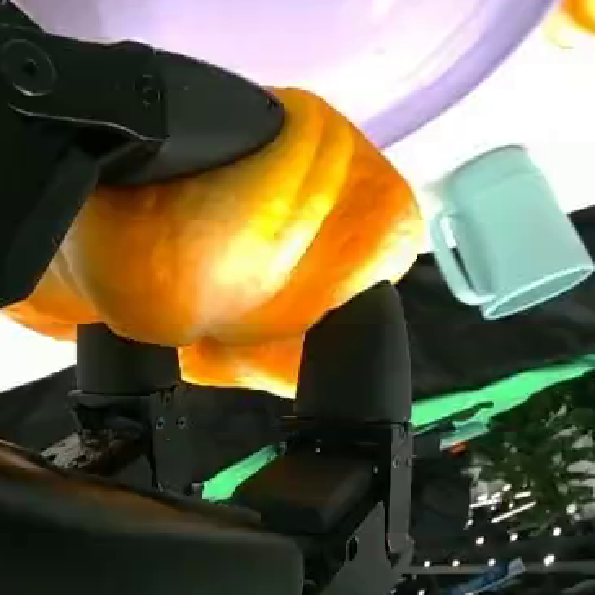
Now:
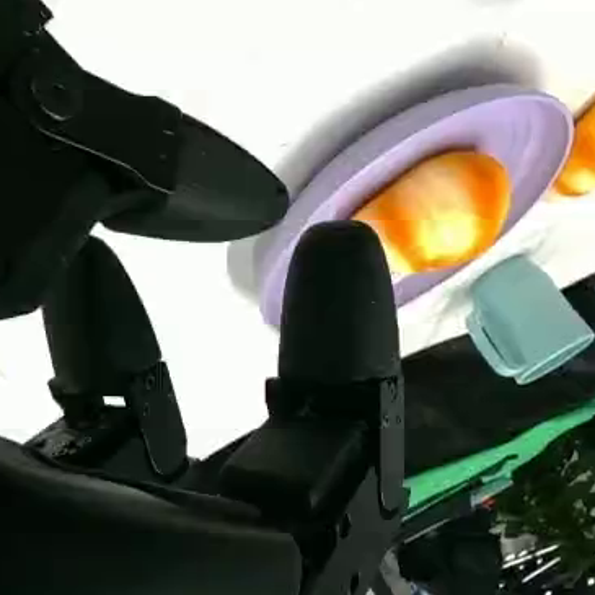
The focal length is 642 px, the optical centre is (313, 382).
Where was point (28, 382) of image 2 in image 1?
out of view
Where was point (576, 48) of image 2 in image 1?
out of view
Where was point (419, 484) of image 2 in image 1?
hidden
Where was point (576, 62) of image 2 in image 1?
out of view
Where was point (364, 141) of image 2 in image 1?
out of view
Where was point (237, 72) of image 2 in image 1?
out of view
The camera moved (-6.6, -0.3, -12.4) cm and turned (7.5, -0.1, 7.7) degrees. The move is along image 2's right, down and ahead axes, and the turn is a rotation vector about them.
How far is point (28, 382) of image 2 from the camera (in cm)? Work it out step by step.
In image 1: out of view, so can't triangulate
Depth by eye ~ 34.0 cm
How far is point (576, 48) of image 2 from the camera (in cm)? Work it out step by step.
In image 1: out of view, so can't triangulate
Depth by eye ~ 31.7 cm
